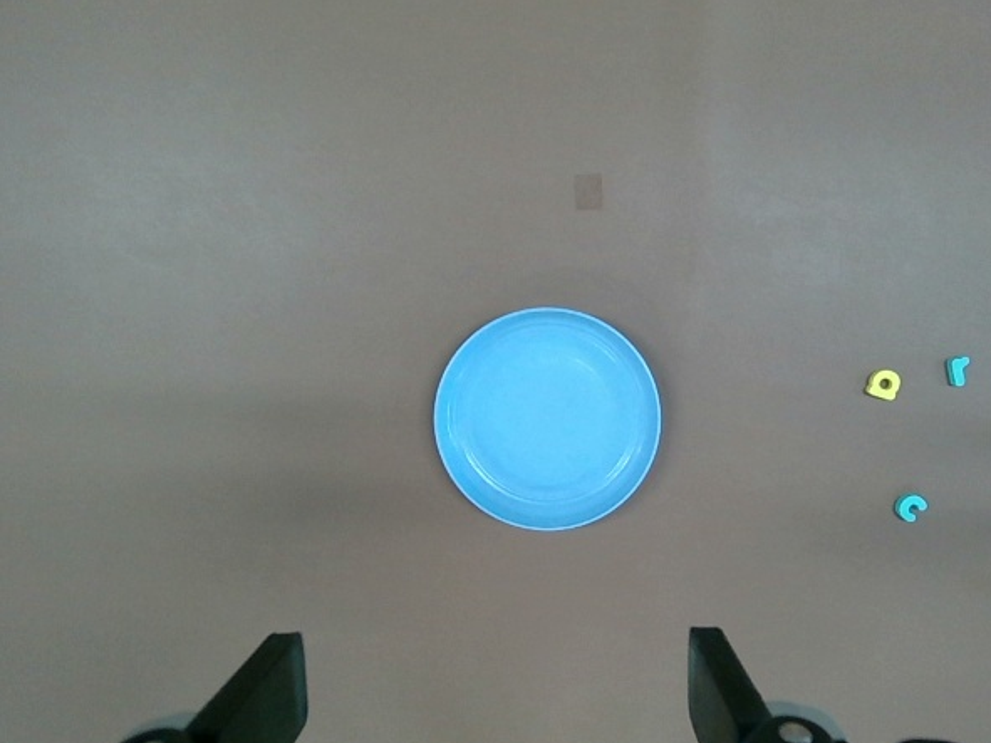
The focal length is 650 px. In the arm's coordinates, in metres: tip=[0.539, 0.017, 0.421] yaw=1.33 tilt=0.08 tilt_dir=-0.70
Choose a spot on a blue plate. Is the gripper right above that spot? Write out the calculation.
Blue plate: at (545, 418)
Spot straight below the gripper: (547, 394)
Offset right in the image ≈ -0.002 m
Offset up in the image ≈ -0.021 m
Image right, in the arm's axes = (cos(yaw), sin(yaw)) = (cos(1.33), sin(1.33)) = (0.238, 0.971)
Image up, in the arm's axes = (-sin(yaw), cos(yaw)) = (-0.971, 0.238)
Move = offset right × image right + offset up × image up = -0.002 × (0.238, 0.971) + (-0.021) × (-0.971, 0.238) = (0.020, -0.007) m
Target = tip + move = (0.539, 0.017) + (0.020, -0.007) = (0.559, 0.010) m
Length of the move = √(0.020² + (-0.007)²) = 0.021 m
Lined up (within 0.02 m)? 0.021 ≥ 0.02, so no
